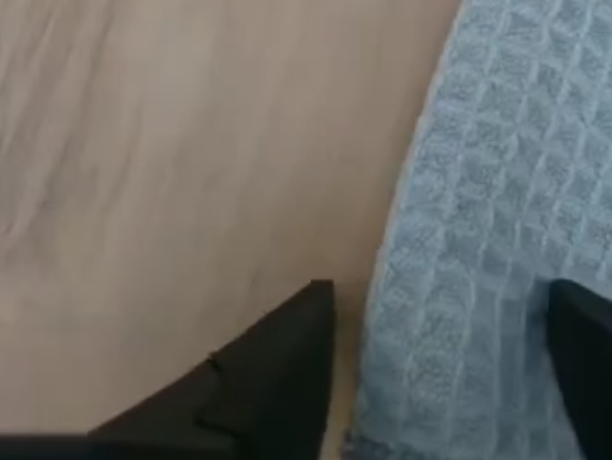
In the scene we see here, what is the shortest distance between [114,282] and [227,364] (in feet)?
0.132

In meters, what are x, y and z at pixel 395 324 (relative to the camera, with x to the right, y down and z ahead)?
(0.014, 0.015, 0.094)

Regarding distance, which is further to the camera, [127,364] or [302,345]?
[127,364]

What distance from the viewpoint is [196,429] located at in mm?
61

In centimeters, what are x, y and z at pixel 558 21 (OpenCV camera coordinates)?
(4.3, -3.6, 9.7)

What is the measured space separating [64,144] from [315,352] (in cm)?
5.6

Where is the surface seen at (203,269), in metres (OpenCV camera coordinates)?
(-0.017, 0.007, 0.109)

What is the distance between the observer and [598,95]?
0.324 feet

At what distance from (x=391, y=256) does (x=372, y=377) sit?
0.019m

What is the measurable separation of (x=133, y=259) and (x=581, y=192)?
0.256 feet

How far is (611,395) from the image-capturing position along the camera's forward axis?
3.08 inches

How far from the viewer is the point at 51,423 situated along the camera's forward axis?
107 mm

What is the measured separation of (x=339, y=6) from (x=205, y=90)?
0.029m

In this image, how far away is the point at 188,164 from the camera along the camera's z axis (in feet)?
0.356

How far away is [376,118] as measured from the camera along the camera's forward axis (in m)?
0.110

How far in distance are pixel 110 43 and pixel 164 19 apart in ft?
0.033

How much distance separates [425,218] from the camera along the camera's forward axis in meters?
0.095

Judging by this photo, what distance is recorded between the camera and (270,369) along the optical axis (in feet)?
0.240

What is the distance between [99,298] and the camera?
108 millimetres

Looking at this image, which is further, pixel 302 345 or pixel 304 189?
pixel 304 189
